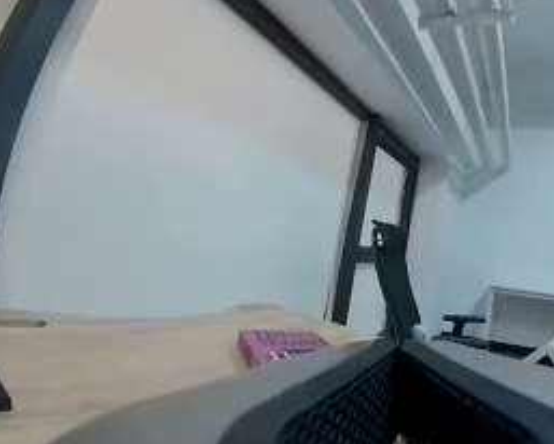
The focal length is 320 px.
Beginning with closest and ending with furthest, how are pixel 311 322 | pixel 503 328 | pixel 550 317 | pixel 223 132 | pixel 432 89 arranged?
pixel 311 322 → pixel 223 132 → pixel 432 89 → pixel 550 317 → pixel 503 328

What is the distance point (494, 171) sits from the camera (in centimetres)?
297.6

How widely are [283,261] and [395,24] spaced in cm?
125.9

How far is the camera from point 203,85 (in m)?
1.121

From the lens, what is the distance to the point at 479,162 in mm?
2928

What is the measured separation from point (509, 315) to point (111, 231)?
11.344ft

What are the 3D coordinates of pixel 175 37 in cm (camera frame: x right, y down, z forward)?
(-36.1, -57.3, 100.4)

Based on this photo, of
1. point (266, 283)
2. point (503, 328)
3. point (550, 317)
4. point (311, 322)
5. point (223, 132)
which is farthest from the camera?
point (503, 328)

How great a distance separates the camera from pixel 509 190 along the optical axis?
2.848 m

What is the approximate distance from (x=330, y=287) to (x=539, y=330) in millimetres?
2457

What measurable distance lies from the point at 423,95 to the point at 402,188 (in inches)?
34.63

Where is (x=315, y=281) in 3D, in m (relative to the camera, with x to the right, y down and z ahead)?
(0.202, 0.329, 1.819)

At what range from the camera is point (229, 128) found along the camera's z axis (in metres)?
1.244

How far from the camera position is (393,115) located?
6.052 ft

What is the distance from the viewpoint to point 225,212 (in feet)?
4.270

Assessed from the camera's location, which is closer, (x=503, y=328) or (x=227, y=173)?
(x=227, y=173)

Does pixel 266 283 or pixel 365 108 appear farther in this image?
pixel 365 108

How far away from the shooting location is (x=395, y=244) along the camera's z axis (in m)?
1.658

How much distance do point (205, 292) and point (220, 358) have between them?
72.9cm

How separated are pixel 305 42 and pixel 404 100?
0.655m

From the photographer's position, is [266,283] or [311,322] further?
[266,283]

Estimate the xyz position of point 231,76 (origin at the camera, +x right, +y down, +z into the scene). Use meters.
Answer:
(-0.192, -0.532, 1.195)

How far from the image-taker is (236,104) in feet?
4.058
